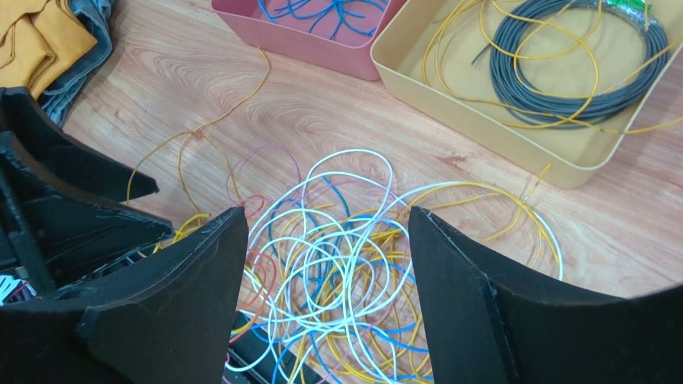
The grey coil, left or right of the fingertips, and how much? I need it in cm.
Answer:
Should be 17.7 cm to the right.
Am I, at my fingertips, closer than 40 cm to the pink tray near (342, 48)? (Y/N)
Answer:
Y
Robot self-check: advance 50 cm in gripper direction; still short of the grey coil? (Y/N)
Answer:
N
